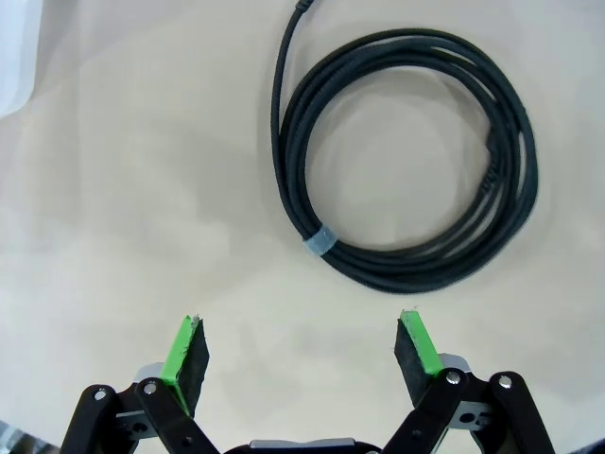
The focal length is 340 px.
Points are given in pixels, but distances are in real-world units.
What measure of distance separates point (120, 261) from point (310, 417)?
0.18 m

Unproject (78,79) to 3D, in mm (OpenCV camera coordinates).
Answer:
(-138, -95, 165)

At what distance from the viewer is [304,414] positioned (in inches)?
9.37

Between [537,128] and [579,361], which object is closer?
[537,128]

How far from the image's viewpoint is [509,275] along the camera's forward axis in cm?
19.5

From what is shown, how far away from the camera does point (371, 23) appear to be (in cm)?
15.3

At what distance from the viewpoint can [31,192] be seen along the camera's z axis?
18.9 cm

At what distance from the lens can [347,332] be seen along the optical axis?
0.693ft

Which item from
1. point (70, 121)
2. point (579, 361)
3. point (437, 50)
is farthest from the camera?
point (579, 361)

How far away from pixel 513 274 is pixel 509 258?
0.01m

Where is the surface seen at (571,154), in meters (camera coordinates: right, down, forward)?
(0.174, -0.051, 0.167)

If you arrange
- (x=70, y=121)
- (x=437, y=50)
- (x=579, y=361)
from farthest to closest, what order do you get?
(x=579, y=361), (x=70, y=121), (x=437, y=50)

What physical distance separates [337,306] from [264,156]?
0.10m

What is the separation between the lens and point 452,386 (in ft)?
0.29

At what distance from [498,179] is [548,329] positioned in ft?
0.45

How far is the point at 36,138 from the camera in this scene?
0.18 meters

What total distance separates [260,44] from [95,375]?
28.1cm

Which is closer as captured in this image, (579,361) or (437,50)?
(437,50)

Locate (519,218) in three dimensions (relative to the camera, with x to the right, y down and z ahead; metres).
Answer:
(0.124, -0.009, 0.167)

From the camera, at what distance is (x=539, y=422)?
68 mm

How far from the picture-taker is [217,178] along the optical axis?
0.18 meters

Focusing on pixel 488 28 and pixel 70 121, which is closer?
pixel 488 28

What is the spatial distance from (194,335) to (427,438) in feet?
0.30
